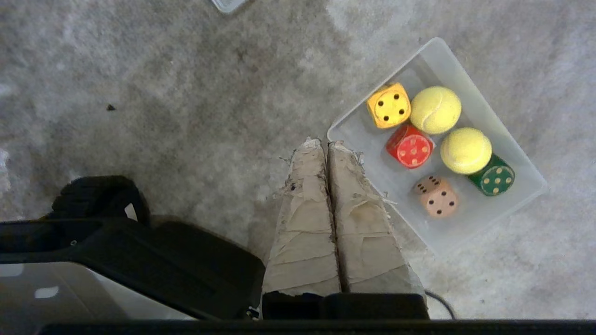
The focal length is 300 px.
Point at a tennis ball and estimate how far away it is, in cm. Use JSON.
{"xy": [435, 114], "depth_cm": 38.0}
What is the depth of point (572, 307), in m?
0.544
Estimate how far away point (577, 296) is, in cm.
53.8
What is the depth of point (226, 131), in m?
0.459
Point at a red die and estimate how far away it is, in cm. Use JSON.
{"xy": [408, 145], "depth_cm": 40.2}
